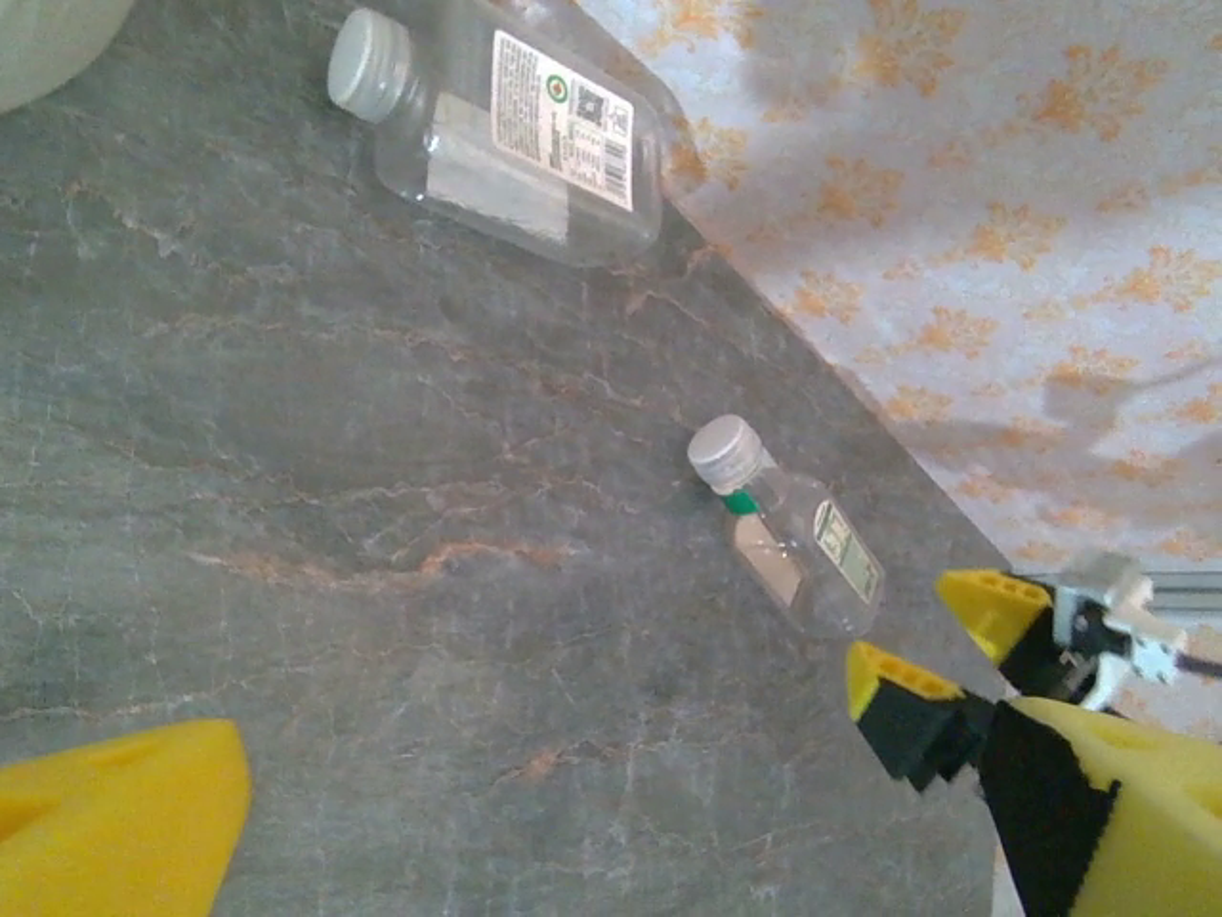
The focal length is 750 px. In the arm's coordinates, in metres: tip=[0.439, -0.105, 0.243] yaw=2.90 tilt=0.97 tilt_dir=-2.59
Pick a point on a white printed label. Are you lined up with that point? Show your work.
White printed label: pixel (837, 539)
Spot straight below the gripper: (138, 652)
Error right in the image ≈ 0.353 m
Error up in the image ≈ 0.049 m
Image right, in the arm's axes = (cos(yaw), sin(yaw)) = (cos(2.90), sin(2.90)) = (-0.971, 0.239)
Image up, in the arm's axes = (-sin(yaw), cos(yaw)) = (-0.239, -0.971)
Move = error right × image right + error up × image up = 0.353 × (-0.971, 0.239) + 0.049 × (-0.239, -0.971) = (-0.354, 0.037) m
Target = tip + move = (0.439, -0.105) + (-0.354, 0.037) = (0.085, -0.068) m
Length of the move = √((-0.354)² + 0.037²) = 0.356 m
Lined up (within 0.02 m)? 0.356 ≥ 0.02, so no
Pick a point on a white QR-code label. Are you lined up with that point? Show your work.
White QR-code label: pixel (558, 119)
Spot straight below the gripper: (138, 652)
Error right in the image ≈ 0.140 m
Error up in the image ≈ 0.237 m
Image right, in the arm's axes = (cos(yaw), sin(yaw)) = (cos(2.90), sin(2.90)) = (-0.971, 0.239)
Image up, in the arm's axes = (-sin(yaw), cos(yaw)) = (-0.239, -0.971)
Move = error right × image right + error up × image up = 0.140 × (-0.971, 0.239) + 0.237 × (-0.239, -0.971) = (-0.193, -0.197) m
Target = tip + move = (0.439, -0.105) + (-0.193, -0.197) = (0.246, -0.302) m
Length of the move = √((-0.193)² + (-0.197)²) = 0.276 m
Lined up (within 0.02 m)? 0.276 ≥ 0.02, so no
